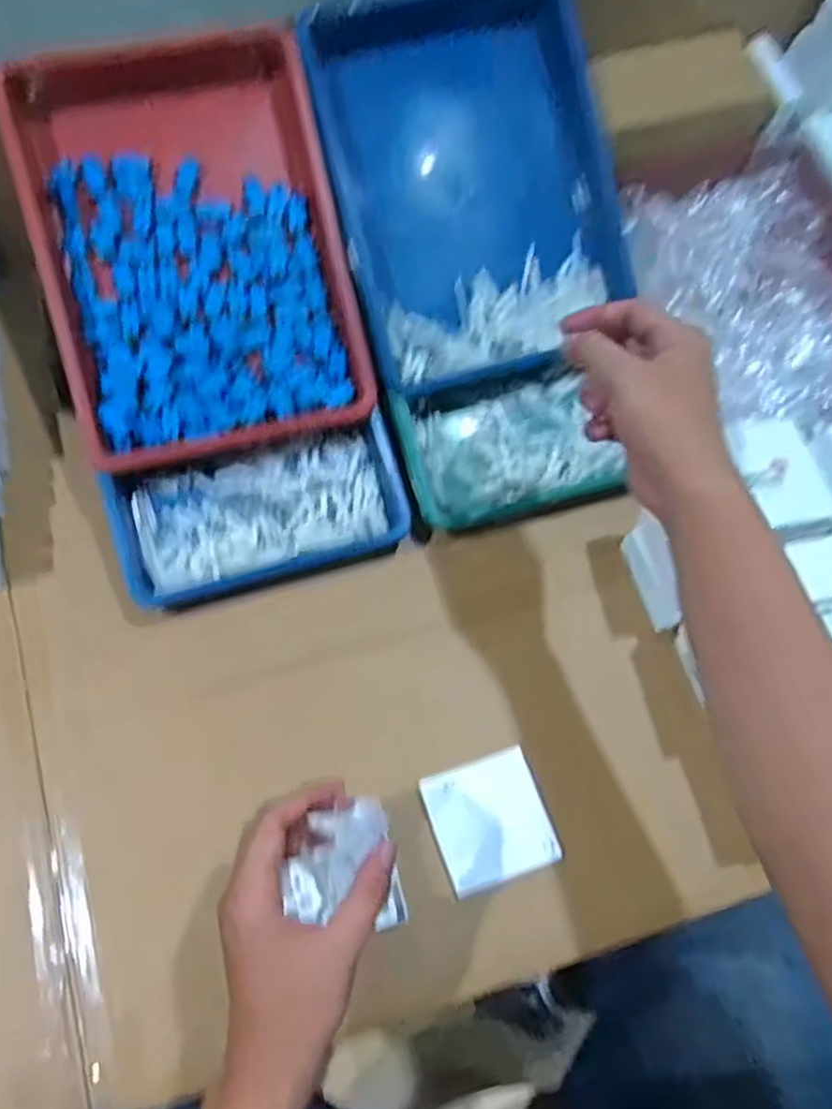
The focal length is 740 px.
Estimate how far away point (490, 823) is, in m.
0.56
